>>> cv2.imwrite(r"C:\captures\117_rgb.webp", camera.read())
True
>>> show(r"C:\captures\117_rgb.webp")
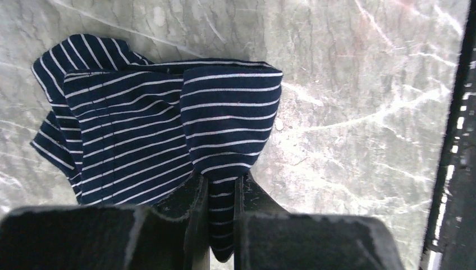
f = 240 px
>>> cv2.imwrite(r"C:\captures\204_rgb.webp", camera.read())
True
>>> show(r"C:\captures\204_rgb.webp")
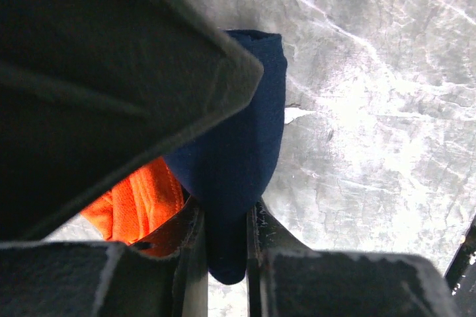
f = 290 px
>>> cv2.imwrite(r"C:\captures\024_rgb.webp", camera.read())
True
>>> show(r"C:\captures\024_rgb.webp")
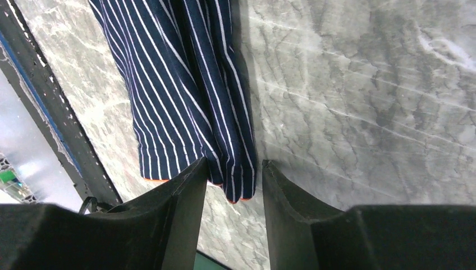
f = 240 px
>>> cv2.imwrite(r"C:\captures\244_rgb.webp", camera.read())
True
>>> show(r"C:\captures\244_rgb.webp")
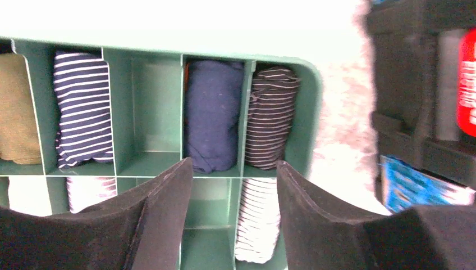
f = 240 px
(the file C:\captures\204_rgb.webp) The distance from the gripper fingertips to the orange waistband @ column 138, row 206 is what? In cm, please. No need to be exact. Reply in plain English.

5 centimeters away.

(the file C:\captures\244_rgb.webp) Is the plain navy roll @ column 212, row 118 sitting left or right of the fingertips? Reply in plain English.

Left.

